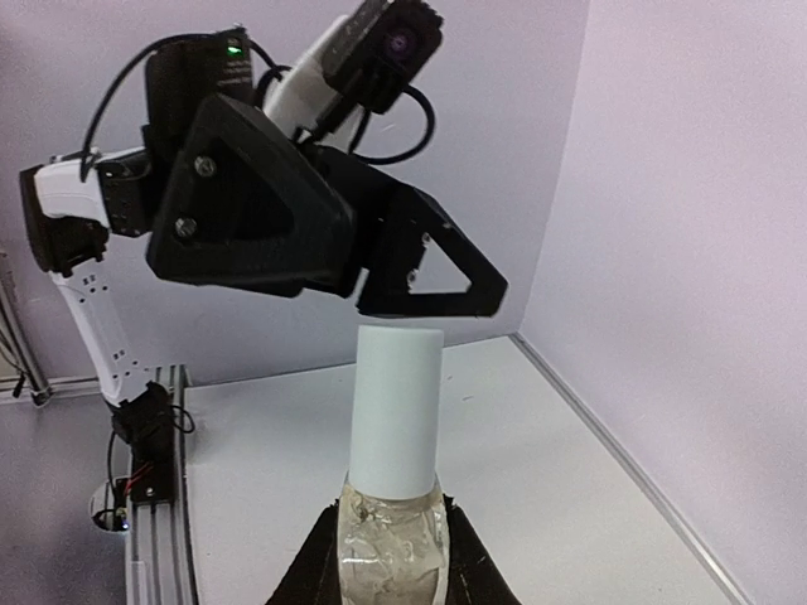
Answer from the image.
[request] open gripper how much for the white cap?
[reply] Approximately 14 millimeters.
